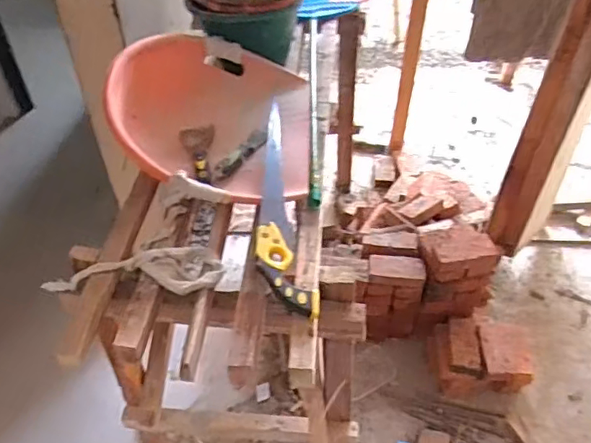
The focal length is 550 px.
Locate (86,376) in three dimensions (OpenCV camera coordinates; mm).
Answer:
(-594, 441, 1534)

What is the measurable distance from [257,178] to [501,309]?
1.199 meters

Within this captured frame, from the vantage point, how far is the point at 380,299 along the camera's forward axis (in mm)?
1614

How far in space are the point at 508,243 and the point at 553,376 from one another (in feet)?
1.446

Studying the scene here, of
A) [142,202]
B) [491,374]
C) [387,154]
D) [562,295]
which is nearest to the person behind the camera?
[142,202]

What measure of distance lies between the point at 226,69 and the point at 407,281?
79.7 centimetres

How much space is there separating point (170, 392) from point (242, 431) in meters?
0.410

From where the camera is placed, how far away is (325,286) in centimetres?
89.4

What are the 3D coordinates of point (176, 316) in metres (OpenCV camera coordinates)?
(-0.204, 0.162, 0.928)

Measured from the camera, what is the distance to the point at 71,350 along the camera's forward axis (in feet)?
2.688

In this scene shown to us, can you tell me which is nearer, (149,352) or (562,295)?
(149,352)

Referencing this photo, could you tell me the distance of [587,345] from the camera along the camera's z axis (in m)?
1.746

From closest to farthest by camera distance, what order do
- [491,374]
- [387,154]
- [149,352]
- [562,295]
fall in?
[149,352] < [491,374] < [562,295] < [387,154]

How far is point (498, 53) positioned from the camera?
6.327ft

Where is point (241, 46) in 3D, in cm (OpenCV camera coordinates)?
(-12.0, -38.8, 120.8)

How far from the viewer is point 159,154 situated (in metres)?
1.141

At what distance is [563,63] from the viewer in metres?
1.521

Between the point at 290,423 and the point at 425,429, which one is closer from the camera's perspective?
the point at 290,423

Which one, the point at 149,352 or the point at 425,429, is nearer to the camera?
the point at 149,352

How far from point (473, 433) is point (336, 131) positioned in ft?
3.592

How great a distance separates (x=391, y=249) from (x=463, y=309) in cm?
27.8

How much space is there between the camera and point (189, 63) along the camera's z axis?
3.885 ft

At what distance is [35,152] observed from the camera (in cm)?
219.8
